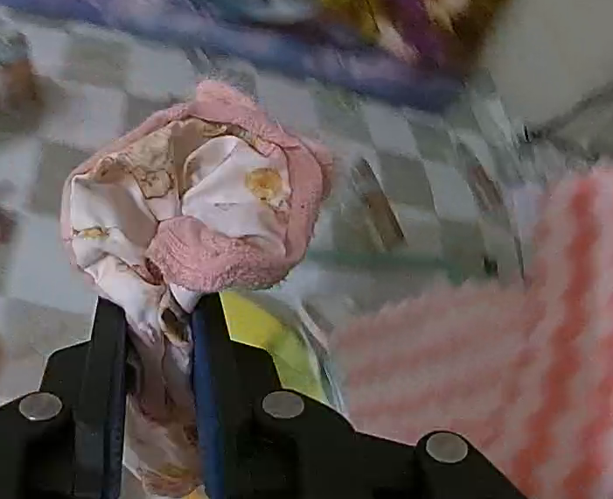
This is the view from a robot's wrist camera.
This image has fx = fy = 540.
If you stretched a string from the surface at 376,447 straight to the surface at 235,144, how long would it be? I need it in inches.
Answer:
2.5 in.
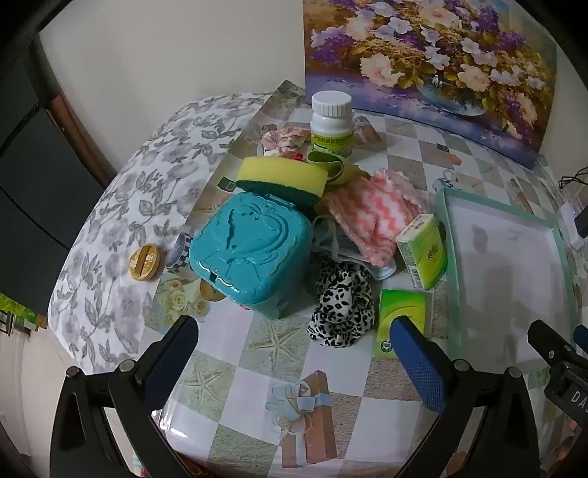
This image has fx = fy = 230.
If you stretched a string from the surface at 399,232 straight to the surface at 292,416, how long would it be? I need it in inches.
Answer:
7.9 in.
